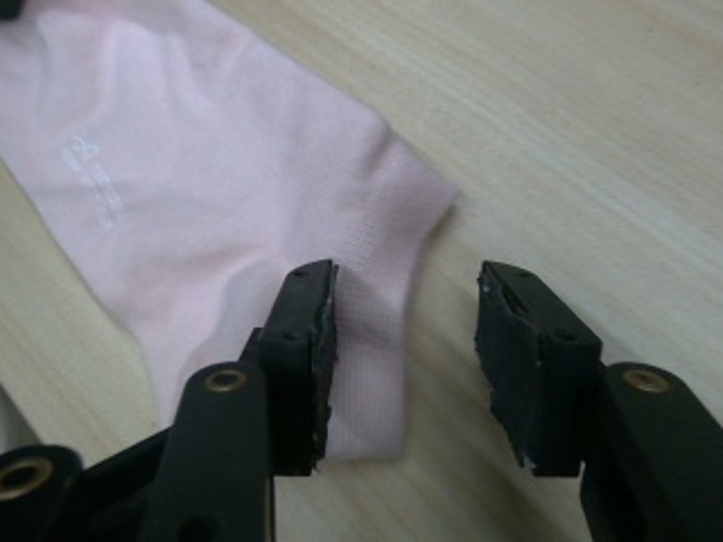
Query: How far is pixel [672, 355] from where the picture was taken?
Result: ~10.5 centimetres
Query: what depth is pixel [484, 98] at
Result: ~12.9 centimetres
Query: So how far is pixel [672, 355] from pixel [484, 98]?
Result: ~7.7 centimetres
